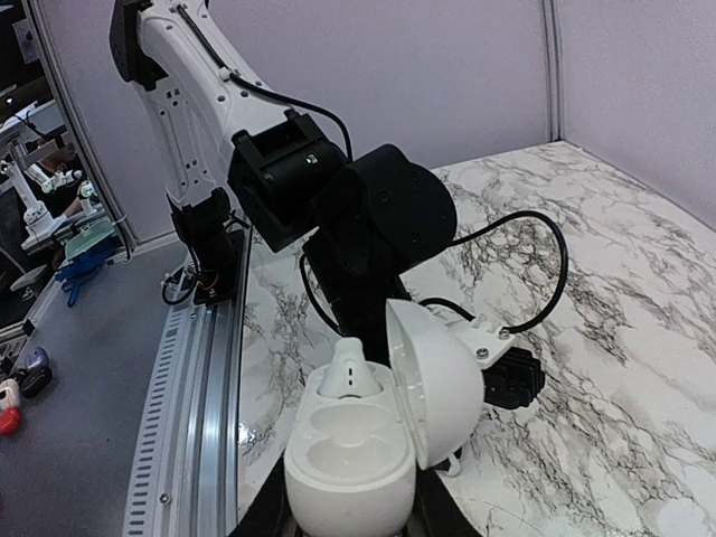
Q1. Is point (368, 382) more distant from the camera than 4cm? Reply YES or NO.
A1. YES

